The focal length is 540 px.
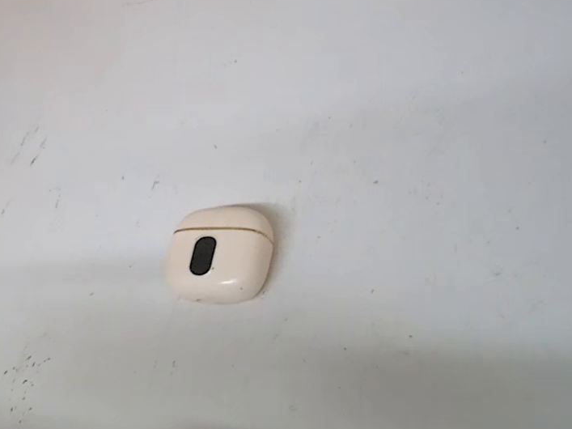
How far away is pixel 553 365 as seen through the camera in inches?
8.19

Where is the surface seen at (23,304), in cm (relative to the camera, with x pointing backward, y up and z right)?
(-31.7, -5.3, -16.6)

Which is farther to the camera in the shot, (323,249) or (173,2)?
(173,2)

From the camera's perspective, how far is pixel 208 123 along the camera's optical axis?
1.101 ft

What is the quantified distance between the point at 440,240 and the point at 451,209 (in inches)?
0.57

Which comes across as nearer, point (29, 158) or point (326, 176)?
point (326, 176)

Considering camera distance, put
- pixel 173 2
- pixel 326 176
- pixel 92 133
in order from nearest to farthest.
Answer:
1. pixel 326 176
2. pixel 92 133
3. pixel 173 2

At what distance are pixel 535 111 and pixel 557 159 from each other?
0.025 meters

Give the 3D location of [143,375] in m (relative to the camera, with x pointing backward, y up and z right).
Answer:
(-0.260, -0.076, -0.071)

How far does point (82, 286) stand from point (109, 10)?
246mm

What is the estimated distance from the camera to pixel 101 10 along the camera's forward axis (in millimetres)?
456

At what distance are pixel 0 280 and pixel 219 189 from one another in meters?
0.166

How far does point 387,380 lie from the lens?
0.728ft

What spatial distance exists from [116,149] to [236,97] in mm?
86

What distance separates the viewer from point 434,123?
0.278 metres

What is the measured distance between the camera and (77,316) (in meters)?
0.296

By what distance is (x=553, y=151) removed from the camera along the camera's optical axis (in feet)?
0.823

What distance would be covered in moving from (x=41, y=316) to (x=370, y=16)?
24.6cm

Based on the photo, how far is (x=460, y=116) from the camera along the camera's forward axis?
0.275 m

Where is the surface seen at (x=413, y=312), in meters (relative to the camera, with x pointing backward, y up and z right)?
(-0.233, -0.038, 0.049)

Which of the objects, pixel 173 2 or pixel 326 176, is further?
pixel 173 2

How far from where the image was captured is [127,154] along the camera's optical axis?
0.350m

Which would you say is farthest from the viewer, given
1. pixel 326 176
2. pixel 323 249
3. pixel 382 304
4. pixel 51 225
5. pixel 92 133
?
pixel 92 133
